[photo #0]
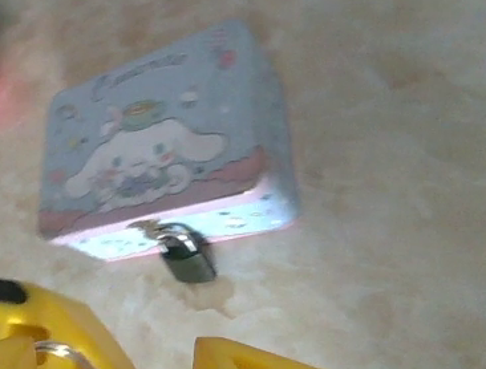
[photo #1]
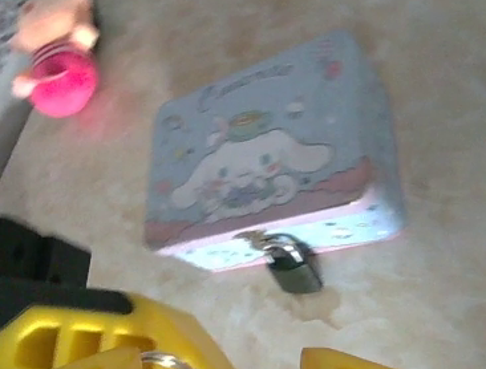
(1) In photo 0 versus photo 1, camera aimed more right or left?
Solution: Right
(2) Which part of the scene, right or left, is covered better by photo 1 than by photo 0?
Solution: Left
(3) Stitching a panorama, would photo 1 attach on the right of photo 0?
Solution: No
